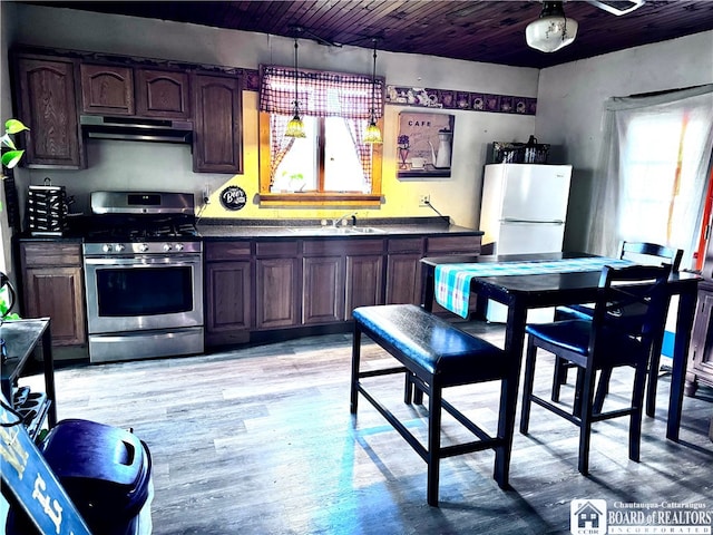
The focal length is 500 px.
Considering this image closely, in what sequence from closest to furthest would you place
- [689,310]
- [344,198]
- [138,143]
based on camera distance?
1. [689,310]
2. [138,143]
3. [344,198]

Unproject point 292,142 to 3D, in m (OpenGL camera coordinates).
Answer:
(-0.56, 1.09, -4.37)

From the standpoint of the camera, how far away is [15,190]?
331cm

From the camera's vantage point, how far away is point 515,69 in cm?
503

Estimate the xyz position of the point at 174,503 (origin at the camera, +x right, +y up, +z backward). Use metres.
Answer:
(-0.74, -0.95, -2.03)

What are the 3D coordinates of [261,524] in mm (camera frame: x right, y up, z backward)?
(-363, -979, -1914)

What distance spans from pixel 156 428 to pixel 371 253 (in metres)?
2.15

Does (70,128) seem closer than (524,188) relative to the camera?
Yes

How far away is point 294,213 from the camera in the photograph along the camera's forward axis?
4457mm

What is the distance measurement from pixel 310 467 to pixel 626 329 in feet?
5.23

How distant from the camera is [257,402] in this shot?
9.62ft

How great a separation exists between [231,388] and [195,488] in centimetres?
102

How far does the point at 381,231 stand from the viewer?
14.2ft

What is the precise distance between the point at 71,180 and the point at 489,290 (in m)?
3.19

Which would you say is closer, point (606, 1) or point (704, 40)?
point (606, 1)

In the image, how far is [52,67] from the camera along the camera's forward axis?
3320 millimetres

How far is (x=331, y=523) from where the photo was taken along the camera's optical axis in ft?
6.32

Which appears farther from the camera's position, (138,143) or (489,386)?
(138,143)

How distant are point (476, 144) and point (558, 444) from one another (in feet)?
10.7

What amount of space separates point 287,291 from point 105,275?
1.30 metres

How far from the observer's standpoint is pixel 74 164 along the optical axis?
3484 millimetres

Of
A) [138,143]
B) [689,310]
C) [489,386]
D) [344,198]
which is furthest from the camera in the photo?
[344,198]

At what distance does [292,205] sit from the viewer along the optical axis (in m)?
4.43
